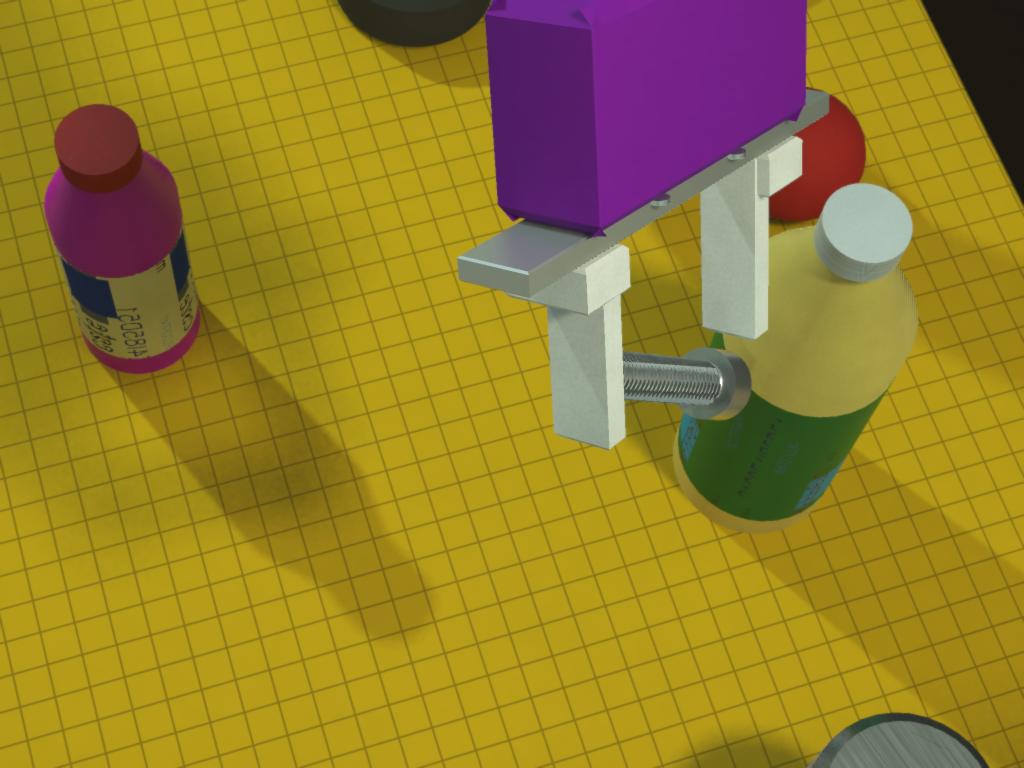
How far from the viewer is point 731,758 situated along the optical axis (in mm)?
734

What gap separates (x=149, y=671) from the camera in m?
0.731

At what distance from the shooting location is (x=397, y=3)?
835mm

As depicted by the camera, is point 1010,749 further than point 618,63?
Yes

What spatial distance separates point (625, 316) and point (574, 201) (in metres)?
0.418

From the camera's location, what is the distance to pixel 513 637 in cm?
74.8

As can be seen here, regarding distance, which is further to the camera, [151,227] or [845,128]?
[845,128]

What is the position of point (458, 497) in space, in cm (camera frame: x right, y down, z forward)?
(-2.2, 4.7, 77.2)

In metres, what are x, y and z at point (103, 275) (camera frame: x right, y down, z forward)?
(-0.156, -0.041, 0.705)

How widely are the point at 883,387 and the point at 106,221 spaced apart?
0.949 ft

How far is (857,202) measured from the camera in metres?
0.609

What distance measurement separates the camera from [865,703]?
0.747 m

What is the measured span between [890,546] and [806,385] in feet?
0.516

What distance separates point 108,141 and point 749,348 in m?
0.241

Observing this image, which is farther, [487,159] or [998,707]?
[487,159]

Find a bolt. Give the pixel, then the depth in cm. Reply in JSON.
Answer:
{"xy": [690, 381], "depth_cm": 46.1}

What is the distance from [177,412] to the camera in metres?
0.779

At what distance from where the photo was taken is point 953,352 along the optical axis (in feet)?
2.682
